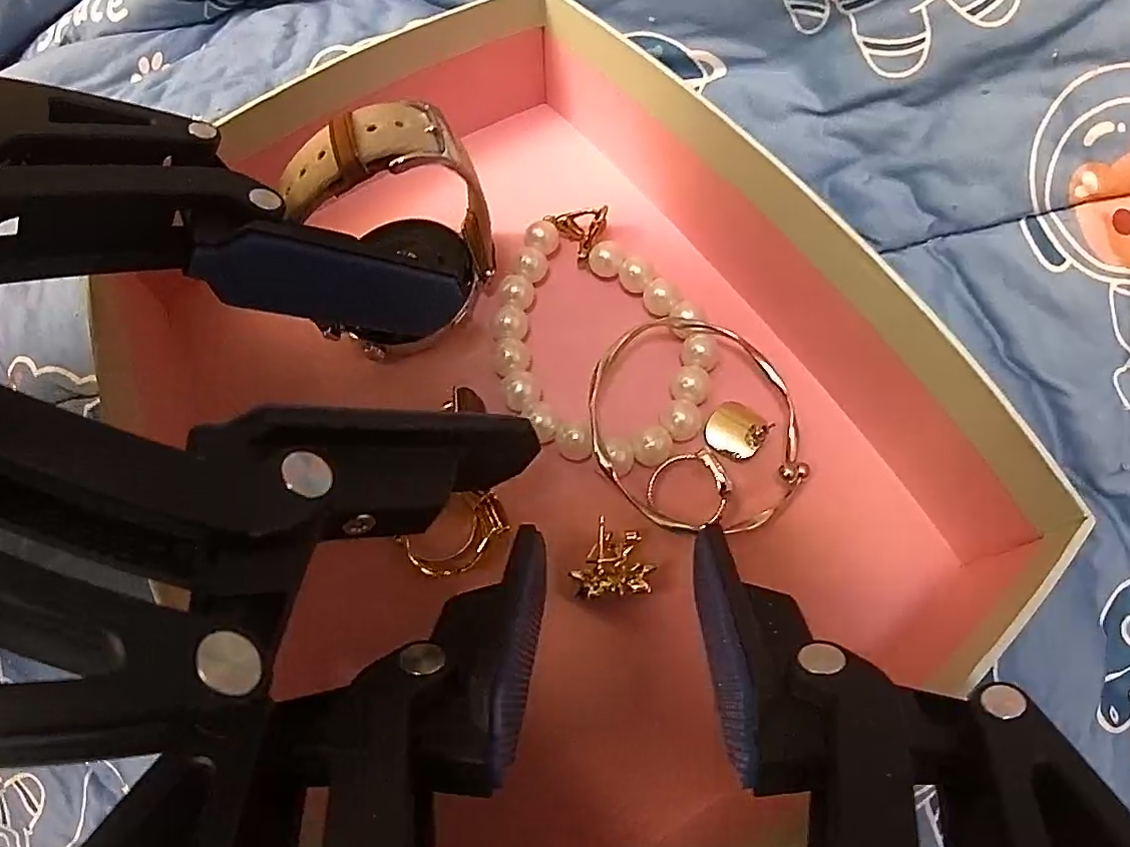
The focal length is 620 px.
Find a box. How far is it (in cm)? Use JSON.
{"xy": [931, 524], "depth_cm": 14.0}
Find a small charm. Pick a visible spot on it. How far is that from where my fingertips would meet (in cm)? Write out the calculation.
Where the fingertips would meet: at (621, 551), depth ≈ 12.9 cm
Small charm: at (609, 569), depth ≈ 13.2 cm
Forward = object depth − fingertip depth = 13.2 − 12.9 = 0.3 cm
Right of the fingertips ≈ -0.3 cm
Down from the fingertips ≈ 0.5 cm
Straight-line distance = √(forward² + right² + down²) = √(0.3² + (-0.3)² + 0.5²) = 0.7 cm
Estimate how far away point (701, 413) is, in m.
0.15
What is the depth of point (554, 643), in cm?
12.6
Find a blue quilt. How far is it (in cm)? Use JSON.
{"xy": [1077, 27], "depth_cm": 11.0}
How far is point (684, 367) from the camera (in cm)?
14.9
